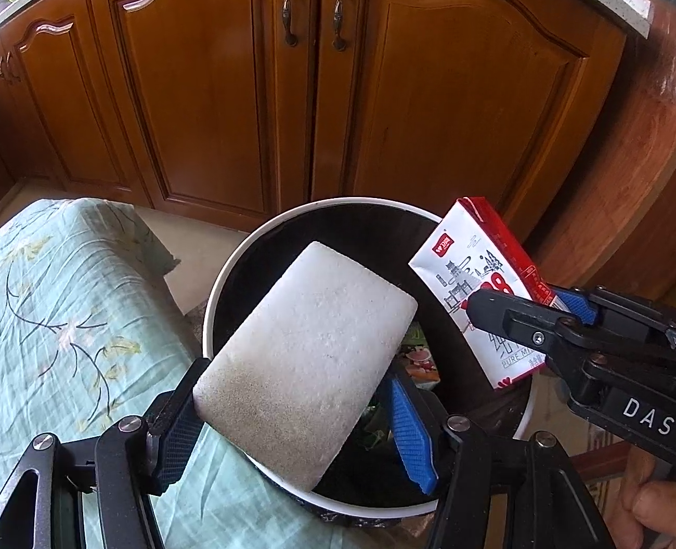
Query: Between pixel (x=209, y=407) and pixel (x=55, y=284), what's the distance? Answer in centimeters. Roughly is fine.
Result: 21
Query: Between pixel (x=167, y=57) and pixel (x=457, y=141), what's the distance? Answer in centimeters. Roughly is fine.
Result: 53
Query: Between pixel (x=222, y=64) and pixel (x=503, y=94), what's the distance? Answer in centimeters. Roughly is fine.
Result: 45
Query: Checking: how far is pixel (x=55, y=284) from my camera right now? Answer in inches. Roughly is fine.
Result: 7
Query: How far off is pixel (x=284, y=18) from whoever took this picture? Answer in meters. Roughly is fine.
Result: 0.34
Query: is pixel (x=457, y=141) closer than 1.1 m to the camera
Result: yes
